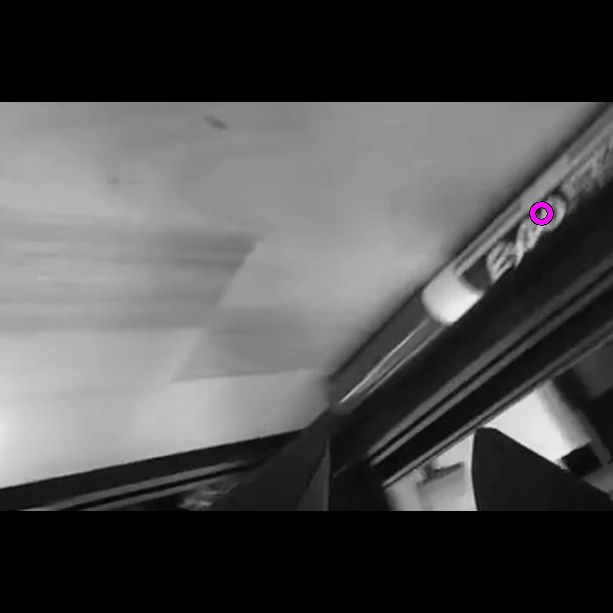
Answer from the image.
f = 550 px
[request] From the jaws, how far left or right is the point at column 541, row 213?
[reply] Right: 2.7 cm
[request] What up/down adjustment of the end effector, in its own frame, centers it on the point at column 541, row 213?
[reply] Up: 4.4 cm
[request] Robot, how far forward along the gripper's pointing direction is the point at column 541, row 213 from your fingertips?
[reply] About 1.9 cm
